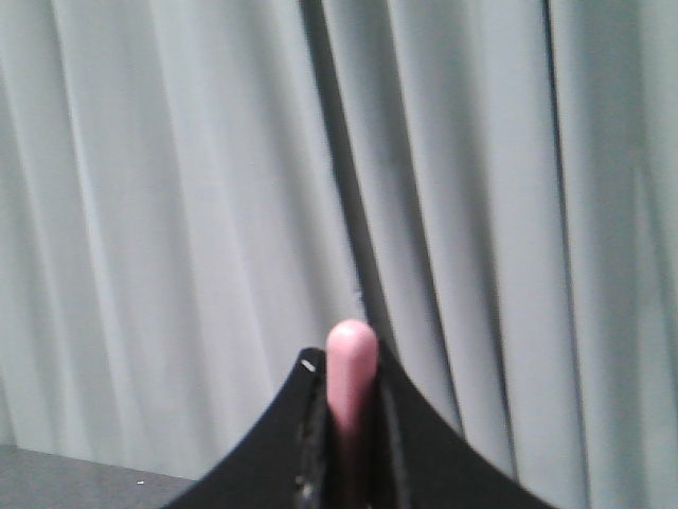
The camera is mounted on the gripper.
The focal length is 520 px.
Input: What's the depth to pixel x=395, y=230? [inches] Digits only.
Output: 24.8
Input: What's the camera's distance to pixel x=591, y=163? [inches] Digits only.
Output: 21.4
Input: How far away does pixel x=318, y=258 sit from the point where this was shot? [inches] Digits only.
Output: 27.1
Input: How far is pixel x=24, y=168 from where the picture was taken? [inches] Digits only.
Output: 33.6
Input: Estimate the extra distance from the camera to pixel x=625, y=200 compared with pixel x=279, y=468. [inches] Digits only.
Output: 19.1
